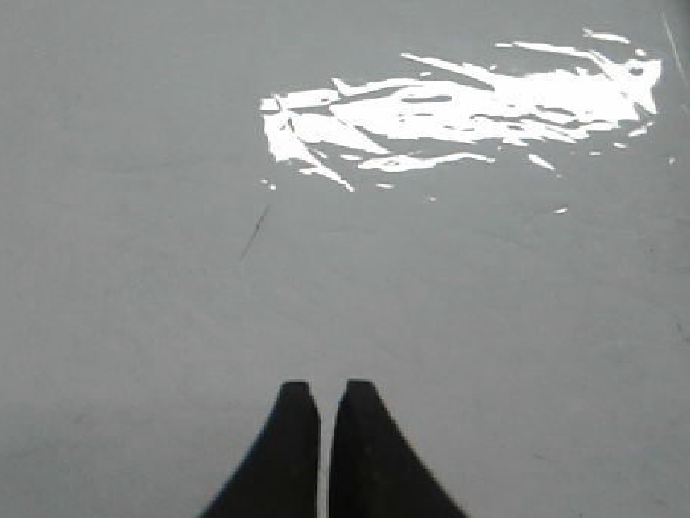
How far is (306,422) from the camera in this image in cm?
9.9

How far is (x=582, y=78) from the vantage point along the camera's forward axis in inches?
9.62

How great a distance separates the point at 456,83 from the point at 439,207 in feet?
0.146

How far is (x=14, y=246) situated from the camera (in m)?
0.212

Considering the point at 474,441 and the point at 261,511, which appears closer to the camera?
the point at 261,511

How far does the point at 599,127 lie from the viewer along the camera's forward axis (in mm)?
239

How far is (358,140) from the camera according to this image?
23.1 cm

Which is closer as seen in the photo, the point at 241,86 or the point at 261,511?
the point at 261,511

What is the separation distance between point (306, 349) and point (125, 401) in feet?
0.164

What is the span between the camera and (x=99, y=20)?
23.8 centimetres

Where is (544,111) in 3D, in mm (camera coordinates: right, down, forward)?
(63, -47, 239)

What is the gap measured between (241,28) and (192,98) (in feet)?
0.099

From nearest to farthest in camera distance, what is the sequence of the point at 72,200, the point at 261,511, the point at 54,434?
the point at 261,511
the point at 54,434
the point at 72,200

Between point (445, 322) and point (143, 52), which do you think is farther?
point (143, 52)

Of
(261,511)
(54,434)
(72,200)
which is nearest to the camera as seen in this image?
(261,511)

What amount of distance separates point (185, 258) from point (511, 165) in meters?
0.103

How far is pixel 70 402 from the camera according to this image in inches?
7.85

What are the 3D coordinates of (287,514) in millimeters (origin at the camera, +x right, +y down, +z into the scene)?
(-6, 26, 78)

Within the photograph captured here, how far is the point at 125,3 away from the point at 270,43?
49 mm

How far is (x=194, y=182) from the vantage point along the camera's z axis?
0.730 feet

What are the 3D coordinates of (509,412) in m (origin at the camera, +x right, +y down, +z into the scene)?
(0.044, 0.041, 0.206)

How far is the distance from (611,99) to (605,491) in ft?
0.393

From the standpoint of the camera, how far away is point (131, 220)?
0.217 meters
